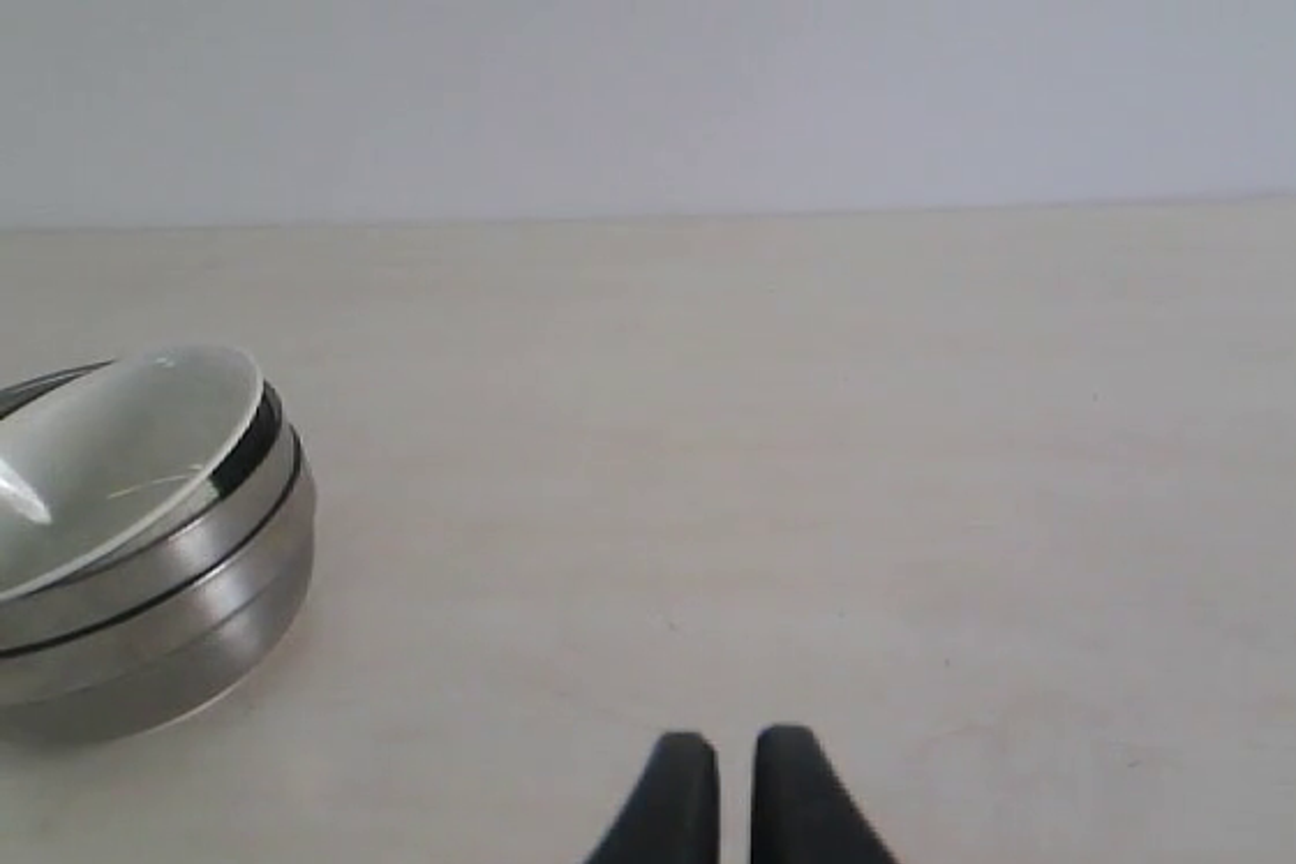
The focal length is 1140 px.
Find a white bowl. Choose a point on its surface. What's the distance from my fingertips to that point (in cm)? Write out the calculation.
Where the fingertips would meet: pixel (730, 811), depth ≈ 12.0 cm
White bowl: pixel (130, 451), depth ≈ 40.9 cm
Forward = object depth - fingertip depth = 40.9 - 12.0 = 28.9 cm
Right of the fingertips ≈ -21.5 cm
Down from the fingertips ≈ -5.2 cm
Total distance = sqrt(forward^2 + right^2 + down^2) = sqrt(28.9^2 + (-21.5)^2 + (-5.2)^2) = 36.4 cm
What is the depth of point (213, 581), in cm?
34.0
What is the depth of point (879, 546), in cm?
41.6
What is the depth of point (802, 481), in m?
0.453
